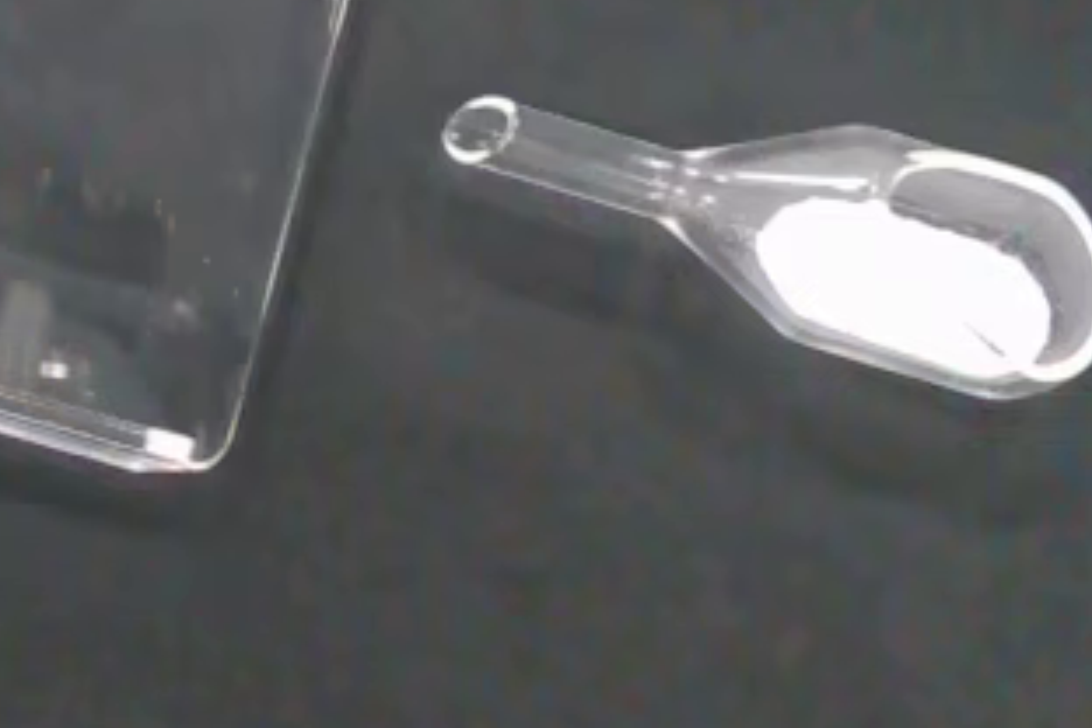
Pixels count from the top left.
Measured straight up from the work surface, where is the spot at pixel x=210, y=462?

Relative to the work surface, the height of the spot at pixel x=210, y=462 is 0.0 cm.

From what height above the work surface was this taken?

The lens's height over the work surface is 30.7 cm.

